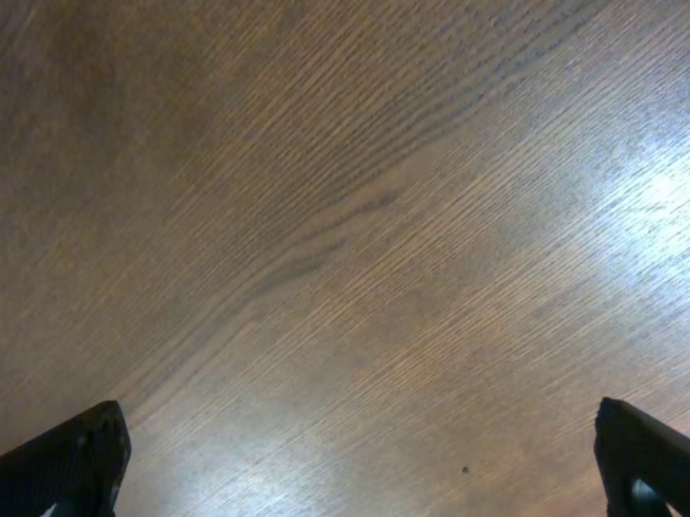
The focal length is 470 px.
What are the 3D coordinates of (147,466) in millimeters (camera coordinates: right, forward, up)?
(-132, 313, -139)

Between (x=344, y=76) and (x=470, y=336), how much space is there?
0.152 metres

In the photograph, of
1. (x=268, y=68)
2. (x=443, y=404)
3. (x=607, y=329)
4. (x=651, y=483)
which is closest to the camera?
(x=651, y=483)

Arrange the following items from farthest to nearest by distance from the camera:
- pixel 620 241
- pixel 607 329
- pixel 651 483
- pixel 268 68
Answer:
pixel 607 329 > pixel 620 241 > pixel 268 68 > pixel 651 483

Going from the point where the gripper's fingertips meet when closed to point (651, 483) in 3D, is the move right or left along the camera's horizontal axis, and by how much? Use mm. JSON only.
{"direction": "right", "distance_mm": 47}

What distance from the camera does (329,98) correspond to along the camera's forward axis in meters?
0.210

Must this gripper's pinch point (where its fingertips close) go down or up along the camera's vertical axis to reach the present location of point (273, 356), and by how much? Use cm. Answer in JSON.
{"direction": "down", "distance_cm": 2.2}

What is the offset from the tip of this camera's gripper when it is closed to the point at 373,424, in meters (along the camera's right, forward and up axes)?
(0.016, 0.192, -0.068)

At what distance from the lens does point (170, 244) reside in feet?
0.801

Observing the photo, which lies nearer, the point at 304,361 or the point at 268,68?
the point at 268,68

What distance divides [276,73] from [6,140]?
0.138 metres

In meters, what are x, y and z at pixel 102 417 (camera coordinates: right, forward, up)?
(-0.047, 0.090, -0.031)

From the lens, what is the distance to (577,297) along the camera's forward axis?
0.244 meters

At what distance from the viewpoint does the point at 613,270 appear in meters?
0.237

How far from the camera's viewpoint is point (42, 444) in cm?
7.6

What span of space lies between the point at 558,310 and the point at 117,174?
0.238m

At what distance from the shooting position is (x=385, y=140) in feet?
0.709

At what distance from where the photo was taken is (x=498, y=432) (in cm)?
28.6

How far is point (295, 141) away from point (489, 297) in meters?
0.129

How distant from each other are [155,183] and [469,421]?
22.4 cm

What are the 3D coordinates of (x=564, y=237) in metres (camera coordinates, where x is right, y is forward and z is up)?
(0.110, 0.231, 0.010)

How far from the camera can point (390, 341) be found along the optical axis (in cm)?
26.1

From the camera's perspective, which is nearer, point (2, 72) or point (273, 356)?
point (2, 72)

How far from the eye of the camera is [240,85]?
8.26 inches

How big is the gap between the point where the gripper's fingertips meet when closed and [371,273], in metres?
0.153

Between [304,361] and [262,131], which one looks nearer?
[262,131]

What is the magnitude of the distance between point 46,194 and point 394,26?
189 mm
